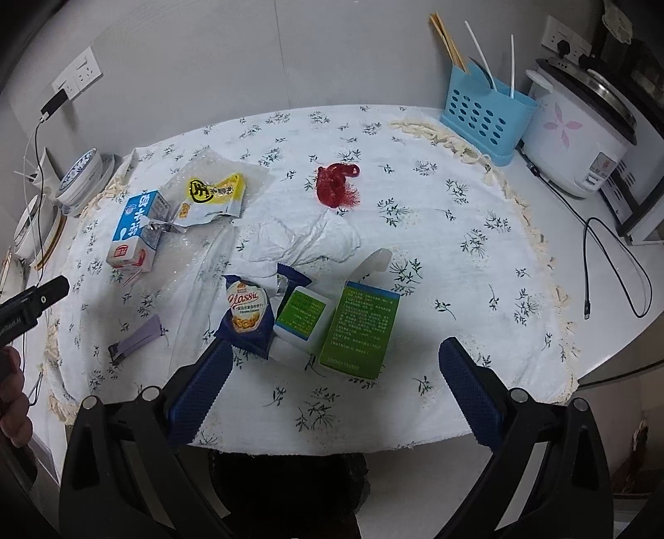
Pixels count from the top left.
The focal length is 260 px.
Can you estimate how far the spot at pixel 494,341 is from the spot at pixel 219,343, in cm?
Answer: 26.0
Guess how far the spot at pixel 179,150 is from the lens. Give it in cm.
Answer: 40.0
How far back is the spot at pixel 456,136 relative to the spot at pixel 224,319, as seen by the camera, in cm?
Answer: 12.7
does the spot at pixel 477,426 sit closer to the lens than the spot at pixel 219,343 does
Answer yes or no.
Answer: Yes.
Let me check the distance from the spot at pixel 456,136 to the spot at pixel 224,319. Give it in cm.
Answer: 43.6
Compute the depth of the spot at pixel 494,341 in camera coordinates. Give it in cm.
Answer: 23.1
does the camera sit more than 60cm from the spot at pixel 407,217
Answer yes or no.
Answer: No.
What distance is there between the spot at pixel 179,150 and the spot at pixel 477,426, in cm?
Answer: 57.8
